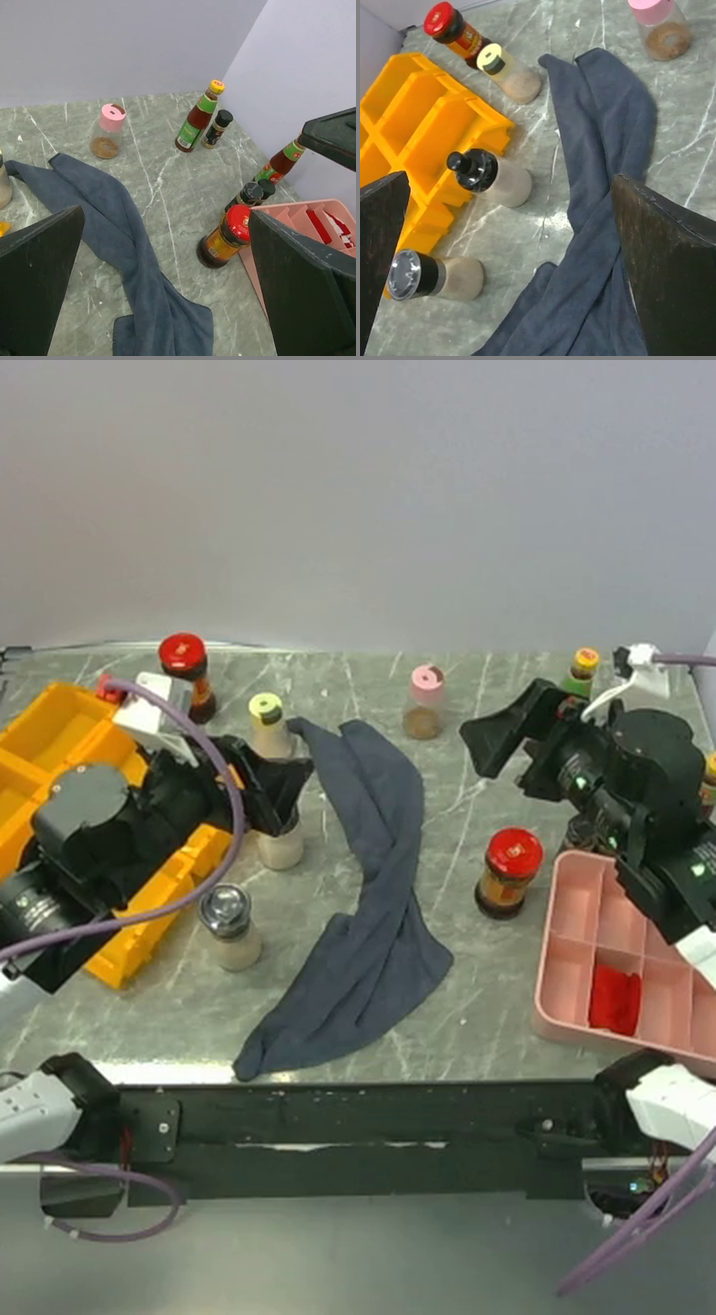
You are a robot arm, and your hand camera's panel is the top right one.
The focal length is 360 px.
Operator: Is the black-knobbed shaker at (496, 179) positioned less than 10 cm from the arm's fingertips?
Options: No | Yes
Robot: No
